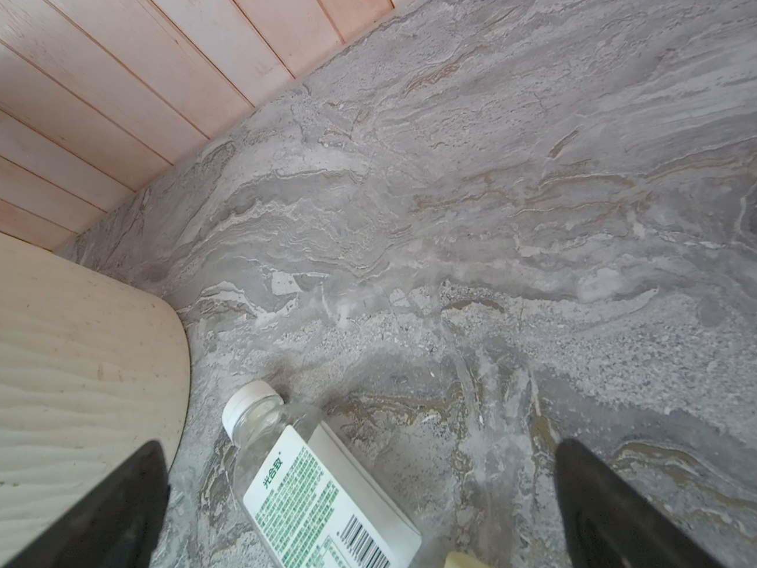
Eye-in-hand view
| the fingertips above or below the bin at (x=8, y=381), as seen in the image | below |
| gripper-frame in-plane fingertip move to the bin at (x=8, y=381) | left: 8 inches / down: 3 inches |
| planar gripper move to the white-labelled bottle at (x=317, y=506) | left: 1 inch, down: 5 inches |
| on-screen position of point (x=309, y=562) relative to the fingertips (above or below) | below |
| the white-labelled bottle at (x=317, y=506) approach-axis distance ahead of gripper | 3 inches |
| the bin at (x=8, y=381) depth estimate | 9 inches |
